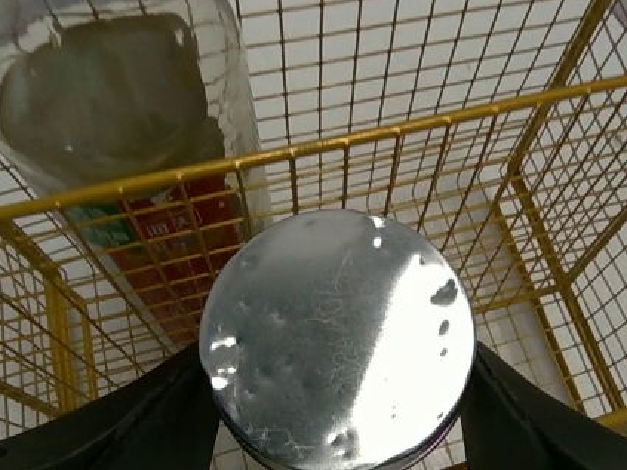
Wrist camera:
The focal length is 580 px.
Prompt: How far does the white silver-lidded jar @ (337, 347) lie from the point of view of this shot? (Unit: centimeters) Roughly is fine. Don't use digits.
Response: twelve centimetres

Prompt: I need the depth offset of the point at (359, 154) relative to the point at (337, 455), please. (Unit: centimeters) Roughly is fine. Don't use digits.
Response: twenty-five centimetres

Prompt: How far is the white silver-lidded jar @ (337, 347) to the point at (480, 110)? (Unit: centimeters) Roughly is fine. Don't use digits.
Response: seven centimetres

